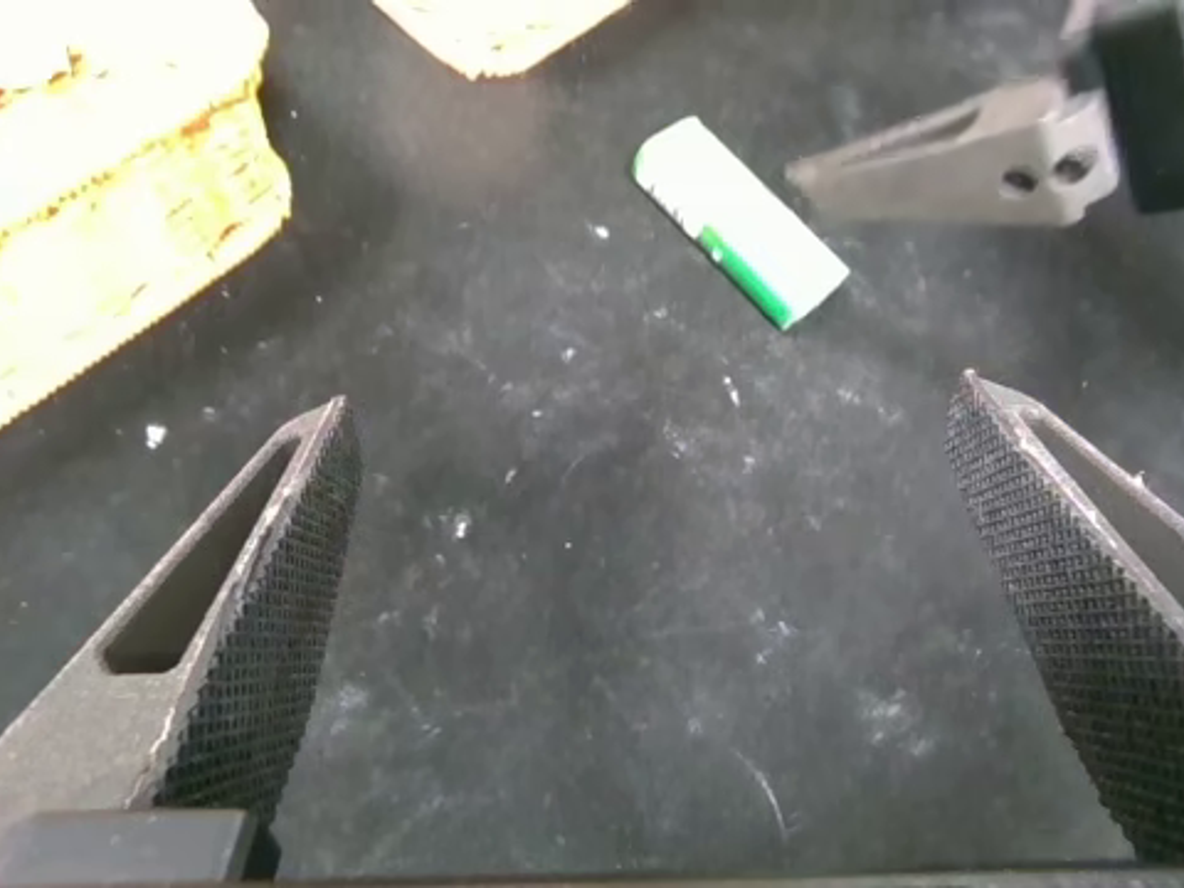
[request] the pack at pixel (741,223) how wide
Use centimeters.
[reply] 3.2
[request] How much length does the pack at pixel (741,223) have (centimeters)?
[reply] 8.5
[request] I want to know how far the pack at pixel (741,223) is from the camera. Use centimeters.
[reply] 27.6
